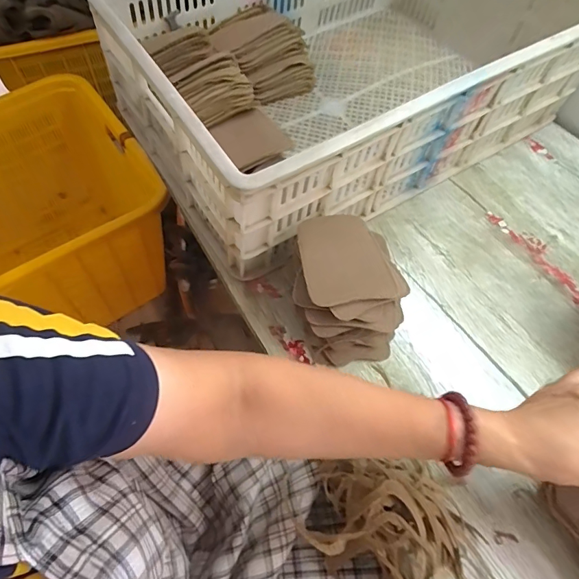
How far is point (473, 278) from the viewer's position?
573 millimetres

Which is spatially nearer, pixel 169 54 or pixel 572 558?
pixel 572 558

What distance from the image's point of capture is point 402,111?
444 mm

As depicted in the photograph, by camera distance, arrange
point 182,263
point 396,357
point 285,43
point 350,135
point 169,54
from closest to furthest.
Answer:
point 350,135, point 396,357, point 169,54, point 285,43, point 182,263

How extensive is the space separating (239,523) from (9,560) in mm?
295

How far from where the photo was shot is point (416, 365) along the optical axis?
511mm

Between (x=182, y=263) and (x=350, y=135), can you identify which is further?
(x=182, y=263)

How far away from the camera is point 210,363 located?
0.31m

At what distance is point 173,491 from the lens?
1.447 feet

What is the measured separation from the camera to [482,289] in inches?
22.21

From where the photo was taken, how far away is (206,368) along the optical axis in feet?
0.98

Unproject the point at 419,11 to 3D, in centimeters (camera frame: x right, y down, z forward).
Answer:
(25.1, -55.3, 86.3)

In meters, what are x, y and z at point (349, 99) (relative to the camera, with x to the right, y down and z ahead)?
(0.096, -0.321, 0.724)

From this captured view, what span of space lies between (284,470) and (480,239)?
39.8 centimetres

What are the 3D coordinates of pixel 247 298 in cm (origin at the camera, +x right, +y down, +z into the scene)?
(-5.5, 1.0, 53.1)

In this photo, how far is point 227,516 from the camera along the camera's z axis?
0.46 metres

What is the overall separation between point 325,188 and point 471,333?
0.804ft

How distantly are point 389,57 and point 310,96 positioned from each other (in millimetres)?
189

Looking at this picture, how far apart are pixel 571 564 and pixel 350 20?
0.92m

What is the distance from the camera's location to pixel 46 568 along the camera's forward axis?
17.2 cm

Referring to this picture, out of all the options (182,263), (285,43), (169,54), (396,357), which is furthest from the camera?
(182,263)

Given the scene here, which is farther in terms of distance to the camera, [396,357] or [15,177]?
[15,177]

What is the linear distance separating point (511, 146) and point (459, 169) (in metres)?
0.12
